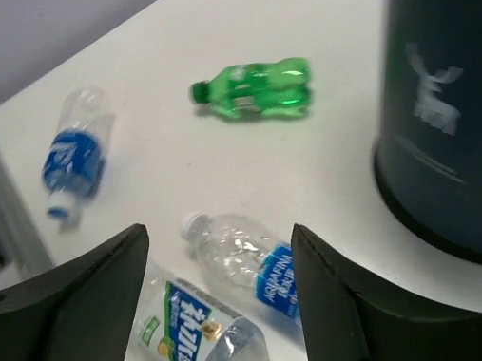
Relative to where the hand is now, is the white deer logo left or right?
Right
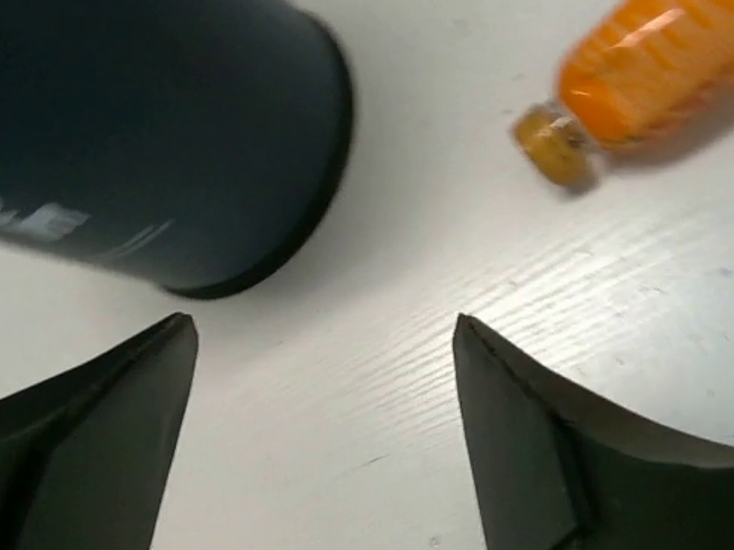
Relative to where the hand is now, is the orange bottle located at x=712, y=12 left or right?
Right
